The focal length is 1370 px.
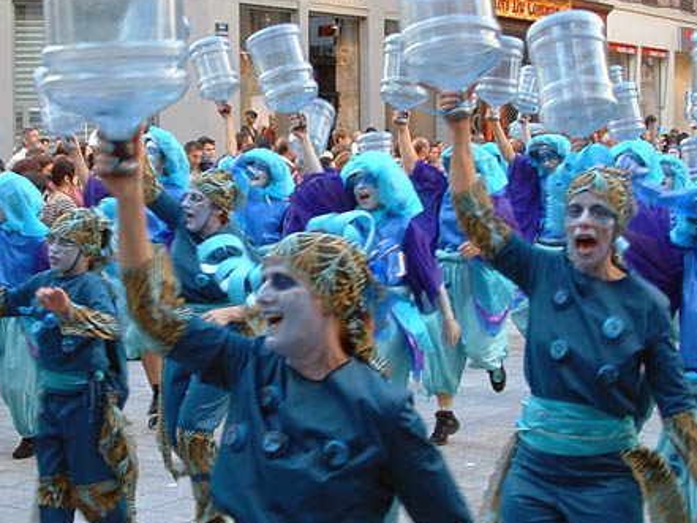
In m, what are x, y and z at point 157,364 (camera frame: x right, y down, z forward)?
(-1.40, 0.76, 10.12)

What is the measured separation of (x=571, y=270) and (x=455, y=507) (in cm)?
148

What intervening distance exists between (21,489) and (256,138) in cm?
734

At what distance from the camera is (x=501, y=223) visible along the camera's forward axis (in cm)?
461

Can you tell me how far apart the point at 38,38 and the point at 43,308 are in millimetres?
16393

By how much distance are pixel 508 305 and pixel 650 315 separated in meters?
6.63

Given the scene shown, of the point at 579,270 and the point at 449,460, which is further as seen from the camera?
the point at 449,460

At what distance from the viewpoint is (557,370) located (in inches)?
175

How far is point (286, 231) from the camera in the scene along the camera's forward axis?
29.5 ft

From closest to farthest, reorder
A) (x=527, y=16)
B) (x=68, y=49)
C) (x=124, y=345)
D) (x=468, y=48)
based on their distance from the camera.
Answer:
1. (x=68, y=49)
2. (x=468, y=48)
3. (x=124, y=345)
4. (x=527, y=16)

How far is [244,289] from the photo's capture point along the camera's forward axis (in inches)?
264

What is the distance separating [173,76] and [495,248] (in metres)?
1.76

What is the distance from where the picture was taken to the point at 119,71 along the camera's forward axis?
121 inches

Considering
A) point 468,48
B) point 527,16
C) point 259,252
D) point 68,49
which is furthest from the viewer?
point 527,16

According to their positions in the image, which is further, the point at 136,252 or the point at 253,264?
the point at 253,264

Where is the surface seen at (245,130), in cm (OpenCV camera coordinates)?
(-119, -152, 1591)

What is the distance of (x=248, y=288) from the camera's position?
6740mm

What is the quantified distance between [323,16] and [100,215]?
1933 centimetres

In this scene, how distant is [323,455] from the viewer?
3.19 m

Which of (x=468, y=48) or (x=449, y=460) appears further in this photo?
(x=449, y=460)

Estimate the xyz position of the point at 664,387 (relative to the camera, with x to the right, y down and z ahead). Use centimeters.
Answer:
(103, 41, 444)

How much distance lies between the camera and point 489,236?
14.9 ft

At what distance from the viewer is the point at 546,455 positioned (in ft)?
14.6
